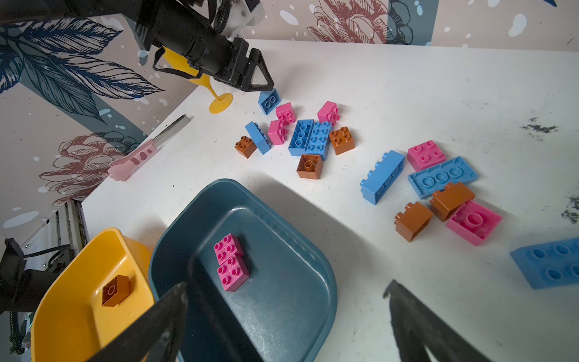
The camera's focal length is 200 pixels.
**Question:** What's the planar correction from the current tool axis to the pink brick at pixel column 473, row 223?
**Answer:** right 19.7 cm and down 5.0 cm

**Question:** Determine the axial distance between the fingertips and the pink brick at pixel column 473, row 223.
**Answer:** approximately 10.8 cm

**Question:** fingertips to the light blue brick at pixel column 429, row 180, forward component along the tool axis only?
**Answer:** approximately 16.3 cm

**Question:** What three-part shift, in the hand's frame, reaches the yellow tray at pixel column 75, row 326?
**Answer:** left 33.8 cm, down 25.8 cm and forward 13.2 cm

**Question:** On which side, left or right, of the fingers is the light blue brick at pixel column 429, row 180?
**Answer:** right

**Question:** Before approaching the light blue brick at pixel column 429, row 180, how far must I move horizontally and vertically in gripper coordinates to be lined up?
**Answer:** right 17.9 cm and down 3.1 cm

